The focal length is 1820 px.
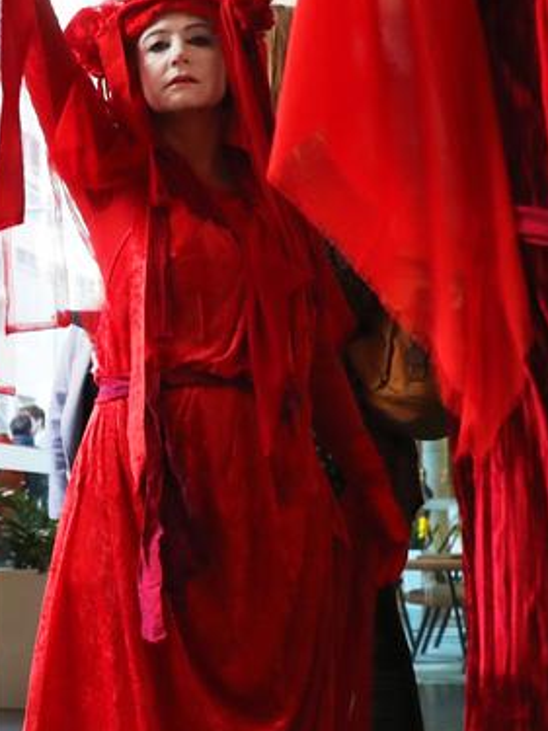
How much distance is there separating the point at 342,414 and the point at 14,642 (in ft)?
12.6

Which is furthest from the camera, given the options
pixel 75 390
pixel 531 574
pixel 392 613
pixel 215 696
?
pixel 75 390

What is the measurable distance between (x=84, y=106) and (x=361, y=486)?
29.8 inches

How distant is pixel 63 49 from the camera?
9.61 feet

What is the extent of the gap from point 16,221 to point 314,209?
1.34m

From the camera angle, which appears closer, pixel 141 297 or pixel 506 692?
pixel 506 692

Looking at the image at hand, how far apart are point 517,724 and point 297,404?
1.16 meters

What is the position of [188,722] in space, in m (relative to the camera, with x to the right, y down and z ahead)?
(-0.13, 0.52, 2.71)

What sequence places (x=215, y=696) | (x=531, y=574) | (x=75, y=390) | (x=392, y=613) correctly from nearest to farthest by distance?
(x=531, y=574)
(x=215, y=696)
(x=392, y=613)
(x=75, y=390)

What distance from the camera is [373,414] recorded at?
3.13m

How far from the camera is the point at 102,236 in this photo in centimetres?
293

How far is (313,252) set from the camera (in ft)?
9.64

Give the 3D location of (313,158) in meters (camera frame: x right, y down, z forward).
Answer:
(0.04, -0.20, 1.79)

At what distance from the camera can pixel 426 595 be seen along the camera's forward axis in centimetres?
363

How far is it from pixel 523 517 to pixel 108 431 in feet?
3.95

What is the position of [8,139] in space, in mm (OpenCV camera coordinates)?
(-437, -372, 2970)

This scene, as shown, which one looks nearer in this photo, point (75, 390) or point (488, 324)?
point (488, 324)

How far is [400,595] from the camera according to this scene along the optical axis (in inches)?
141

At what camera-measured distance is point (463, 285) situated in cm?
178

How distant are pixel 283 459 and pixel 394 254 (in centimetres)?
105

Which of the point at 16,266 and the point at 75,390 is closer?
the point at 16,266

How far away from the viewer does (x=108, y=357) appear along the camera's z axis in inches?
114

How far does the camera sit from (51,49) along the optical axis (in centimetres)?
291
